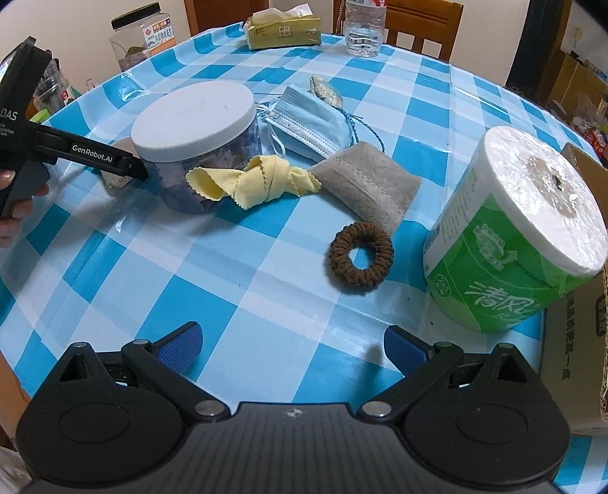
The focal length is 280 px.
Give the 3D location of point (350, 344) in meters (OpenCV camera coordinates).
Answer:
(0.034, 0.051, 0.165)

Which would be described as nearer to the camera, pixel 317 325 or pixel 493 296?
pixel 493 296

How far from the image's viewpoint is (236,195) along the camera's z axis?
18.8cm

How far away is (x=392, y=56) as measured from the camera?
400mm

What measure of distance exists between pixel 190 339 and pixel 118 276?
0.390ft

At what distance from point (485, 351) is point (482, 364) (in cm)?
10.6

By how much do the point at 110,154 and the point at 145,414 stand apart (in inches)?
7.78

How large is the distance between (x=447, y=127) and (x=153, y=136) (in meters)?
0.313

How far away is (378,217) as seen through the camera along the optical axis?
198 millimetres

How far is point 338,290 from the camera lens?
0.182m

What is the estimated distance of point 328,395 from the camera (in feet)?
0.493

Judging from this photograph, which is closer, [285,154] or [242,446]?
[242,446]

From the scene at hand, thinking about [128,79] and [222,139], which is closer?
[222,139]

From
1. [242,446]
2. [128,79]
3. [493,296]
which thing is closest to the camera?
[242,446]

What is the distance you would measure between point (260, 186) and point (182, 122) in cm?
7.5

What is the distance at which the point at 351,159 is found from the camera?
20.8cm

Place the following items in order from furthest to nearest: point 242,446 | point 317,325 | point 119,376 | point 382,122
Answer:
point 382,122, point 317,325, point 119,376, point 242,446

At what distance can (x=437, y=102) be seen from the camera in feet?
1.023

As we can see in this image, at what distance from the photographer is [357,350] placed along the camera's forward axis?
163 millimetres

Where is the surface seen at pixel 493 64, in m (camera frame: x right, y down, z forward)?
(1.341, -1.327, 1.200)

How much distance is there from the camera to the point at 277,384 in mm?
154

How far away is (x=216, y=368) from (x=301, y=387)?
2.08 inches

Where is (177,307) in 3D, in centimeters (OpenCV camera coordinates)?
(-8.0, 3.2, 17.9)
